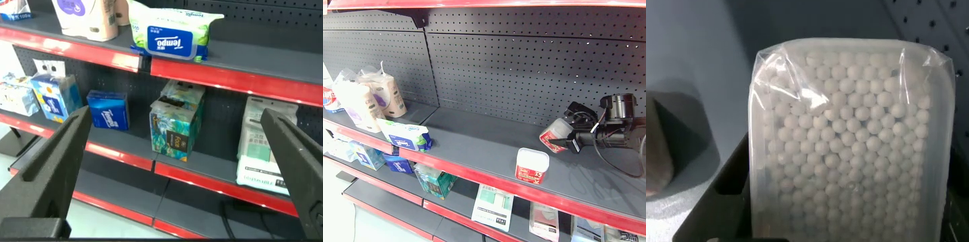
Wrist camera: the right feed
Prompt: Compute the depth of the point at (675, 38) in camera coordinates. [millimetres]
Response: Looks like 227 mm.

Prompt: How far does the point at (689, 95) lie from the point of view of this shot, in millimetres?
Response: Around 215 mm.

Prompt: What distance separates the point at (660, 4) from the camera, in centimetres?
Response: It's roughly 23.6 cm from the lens.

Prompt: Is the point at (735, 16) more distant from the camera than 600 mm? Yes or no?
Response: No

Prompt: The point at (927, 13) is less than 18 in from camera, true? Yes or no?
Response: Yes

